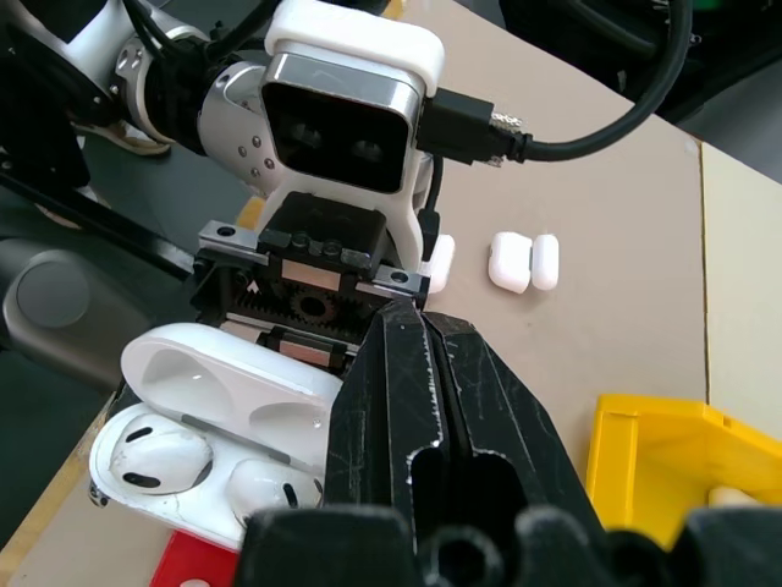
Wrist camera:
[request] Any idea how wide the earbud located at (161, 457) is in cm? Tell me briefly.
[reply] Somewhere near 1.9 centimeters.
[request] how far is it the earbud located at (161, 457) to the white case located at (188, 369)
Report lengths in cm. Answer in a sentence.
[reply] It comes to 1.9 centimeters.
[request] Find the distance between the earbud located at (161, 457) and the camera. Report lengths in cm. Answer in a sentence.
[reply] Its depth is about 10.0 centimeters.
